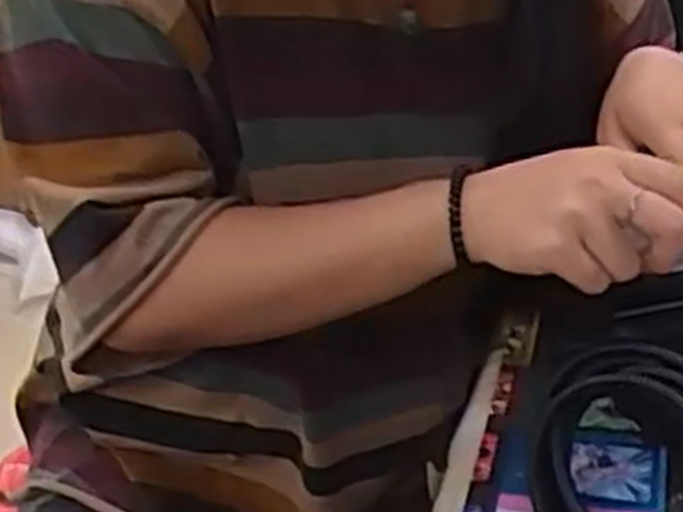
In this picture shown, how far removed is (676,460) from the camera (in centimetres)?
62.6

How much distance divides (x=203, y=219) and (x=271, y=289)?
52mm

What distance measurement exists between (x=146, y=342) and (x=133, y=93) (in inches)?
5.30

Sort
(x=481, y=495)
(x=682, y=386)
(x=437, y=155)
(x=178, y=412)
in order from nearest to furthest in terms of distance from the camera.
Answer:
(x=682, y=386), (x=481, y=495), (x=437, y=155), (x=178, y=412)

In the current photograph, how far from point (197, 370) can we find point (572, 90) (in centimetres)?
30.4

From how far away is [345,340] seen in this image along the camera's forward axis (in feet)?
2.266

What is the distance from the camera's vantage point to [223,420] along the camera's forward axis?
75.4cm

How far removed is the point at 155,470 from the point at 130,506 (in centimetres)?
2.9

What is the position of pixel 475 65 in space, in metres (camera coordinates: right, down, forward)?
(0.083, -0.117, 0.690)

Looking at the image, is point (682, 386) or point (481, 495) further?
point (481, 495)

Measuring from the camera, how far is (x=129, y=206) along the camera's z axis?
1.945 ft

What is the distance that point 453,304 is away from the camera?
2.333 ft

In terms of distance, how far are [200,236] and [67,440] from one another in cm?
25.7

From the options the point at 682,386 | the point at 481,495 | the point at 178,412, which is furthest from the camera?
the point at 178,412

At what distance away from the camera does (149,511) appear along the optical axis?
764 mm

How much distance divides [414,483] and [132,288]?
0.924ft

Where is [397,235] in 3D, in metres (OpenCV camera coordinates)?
(0.029, -0.011, 0.577)

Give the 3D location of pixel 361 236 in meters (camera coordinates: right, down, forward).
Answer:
(0.011, -0.010, 0.584)

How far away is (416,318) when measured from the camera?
2.291ft

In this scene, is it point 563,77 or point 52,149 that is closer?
point 52,149

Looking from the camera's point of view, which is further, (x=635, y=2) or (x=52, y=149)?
(x=635, y=2)

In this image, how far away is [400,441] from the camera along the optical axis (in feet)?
2.523

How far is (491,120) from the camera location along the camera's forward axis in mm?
696
